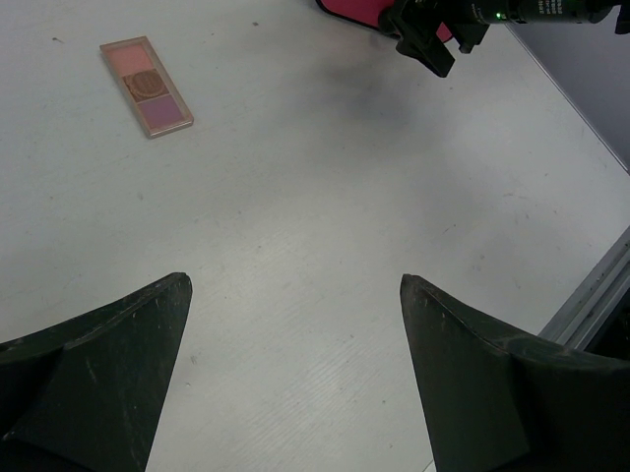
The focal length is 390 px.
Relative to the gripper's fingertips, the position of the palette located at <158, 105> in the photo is higher.
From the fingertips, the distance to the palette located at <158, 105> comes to 30 centimeters.
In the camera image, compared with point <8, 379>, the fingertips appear higher.
